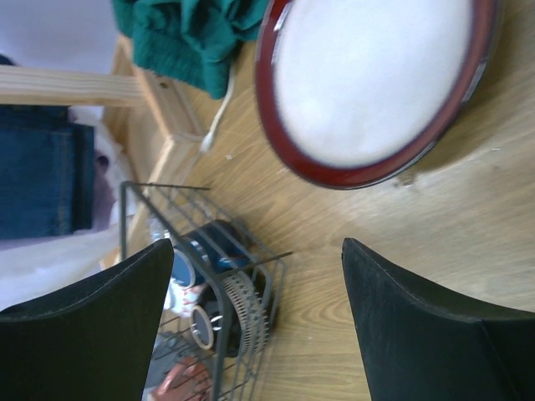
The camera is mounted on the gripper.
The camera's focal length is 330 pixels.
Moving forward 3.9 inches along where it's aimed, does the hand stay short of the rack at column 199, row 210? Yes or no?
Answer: yes
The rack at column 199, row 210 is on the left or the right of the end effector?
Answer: left
